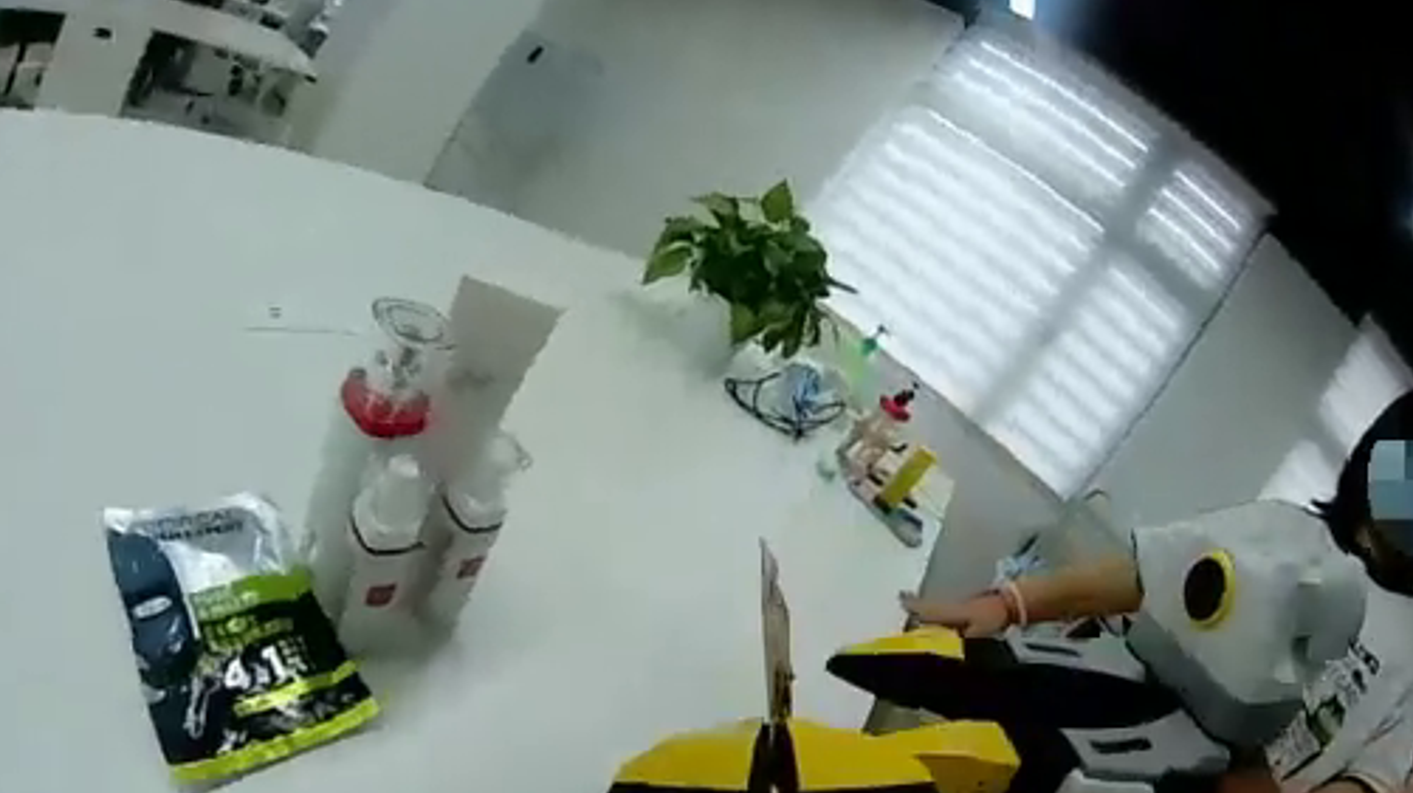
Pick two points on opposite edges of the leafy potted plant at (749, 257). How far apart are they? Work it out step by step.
Real span ≈ 31.7 cm
Edge pixels: (695, 217), (823, 311)
Apparent span = √((823 − 695)² + (311 − 217)²) = 159 px
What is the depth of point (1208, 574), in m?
0.165
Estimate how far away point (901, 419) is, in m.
1.061
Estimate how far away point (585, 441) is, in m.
0.592
